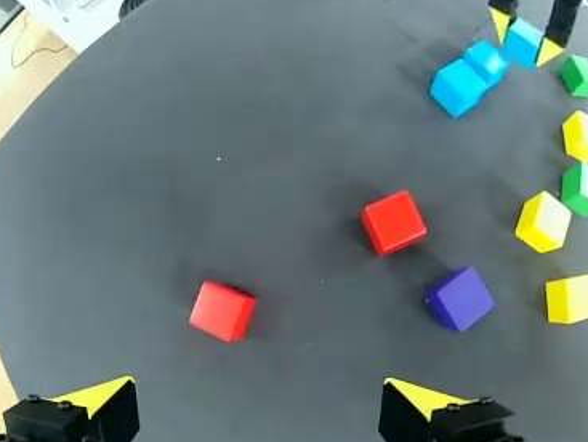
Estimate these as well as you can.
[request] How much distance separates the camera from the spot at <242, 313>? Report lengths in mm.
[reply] about 204 mm
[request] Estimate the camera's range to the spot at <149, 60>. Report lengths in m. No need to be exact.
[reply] about 0.30 m
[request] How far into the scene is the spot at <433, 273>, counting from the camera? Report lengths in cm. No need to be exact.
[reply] about 22 cm
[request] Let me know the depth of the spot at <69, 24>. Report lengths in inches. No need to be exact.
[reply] about 41 in
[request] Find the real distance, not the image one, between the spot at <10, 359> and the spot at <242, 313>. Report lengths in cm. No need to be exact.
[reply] about 29 cm
